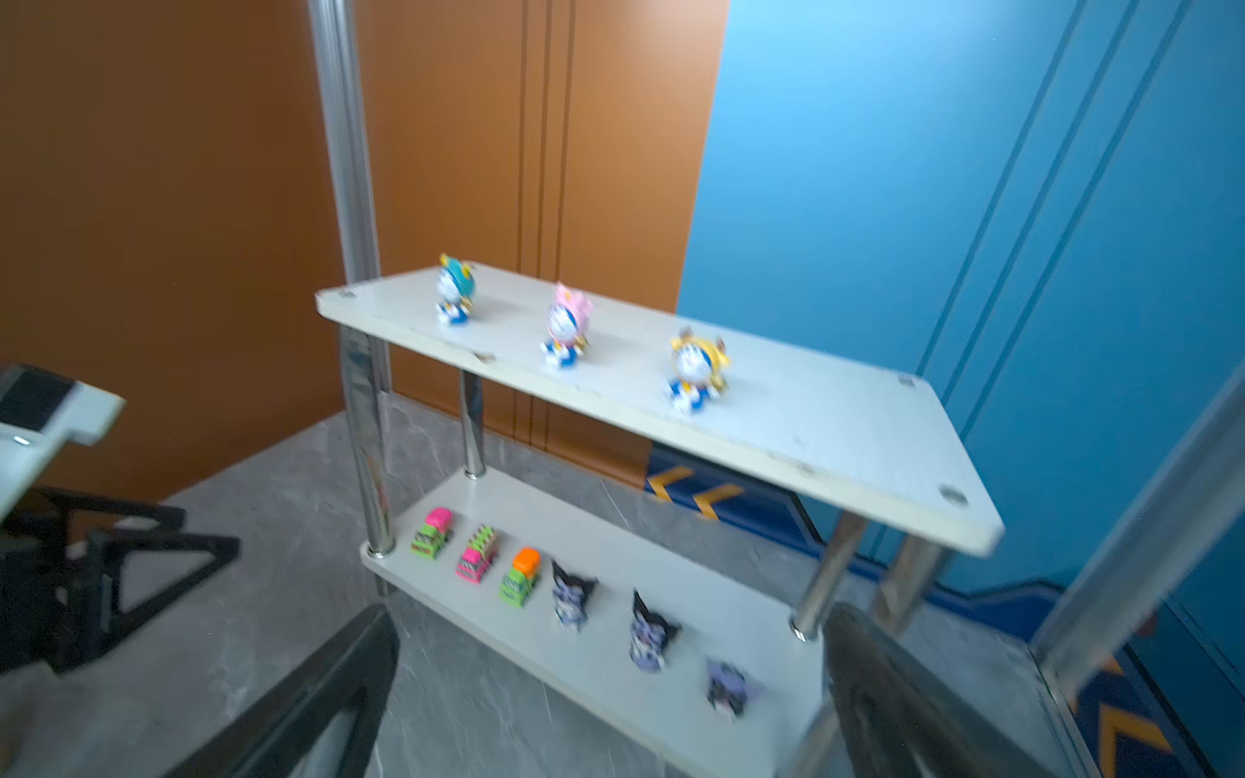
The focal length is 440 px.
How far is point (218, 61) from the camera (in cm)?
58.6
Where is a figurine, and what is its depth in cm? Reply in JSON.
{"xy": [698, 382], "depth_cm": 26.7}
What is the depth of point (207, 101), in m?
0.585
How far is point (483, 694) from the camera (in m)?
0.447
